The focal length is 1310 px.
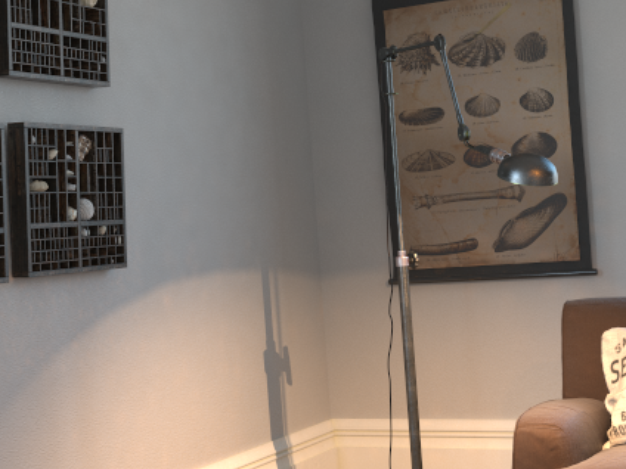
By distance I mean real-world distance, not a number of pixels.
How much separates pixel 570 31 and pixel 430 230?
2.91 feet

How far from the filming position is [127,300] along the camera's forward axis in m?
3.95

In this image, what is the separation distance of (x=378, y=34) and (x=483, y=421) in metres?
1.50

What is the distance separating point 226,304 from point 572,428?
1345 mm

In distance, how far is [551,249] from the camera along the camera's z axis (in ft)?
15.5

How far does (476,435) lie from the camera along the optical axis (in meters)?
4.89

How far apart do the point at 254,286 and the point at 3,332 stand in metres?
1.40

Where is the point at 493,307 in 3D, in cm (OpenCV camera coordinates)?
(67, 27, 487)

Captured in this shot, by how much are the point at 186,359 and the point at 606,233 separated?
5.14 feet

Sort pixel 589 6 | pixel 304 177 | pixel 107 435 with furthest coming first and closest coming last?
pixel 304 177 → pixel 589 6 → pixel 107 435

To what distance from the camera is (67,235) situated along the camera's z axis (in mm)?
3600

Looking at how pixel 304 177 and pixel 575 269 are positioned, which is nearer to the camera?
pixel 575 269

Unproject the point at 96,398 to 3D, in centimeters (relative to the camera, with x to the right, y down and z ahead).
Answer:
(-63, 48, 378)

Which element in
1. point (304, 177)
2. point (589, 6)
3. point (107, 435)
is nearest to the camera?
point (107, 435)

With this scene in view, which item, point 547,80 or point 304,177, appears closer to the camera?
point 547,80

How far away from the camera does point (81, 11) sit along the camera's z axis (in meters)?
3.72

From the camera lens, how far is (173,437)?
13.6 ft

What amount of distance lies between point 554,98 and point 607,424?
130cm

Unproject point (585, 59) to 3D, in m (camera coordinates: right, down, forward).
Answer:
(0.96, -0.62, 4.69)

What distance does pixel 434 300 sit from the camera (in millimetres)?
4973

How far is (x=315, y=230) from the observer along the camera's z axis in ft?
16.9

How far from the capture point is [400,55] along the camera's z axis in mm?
4947
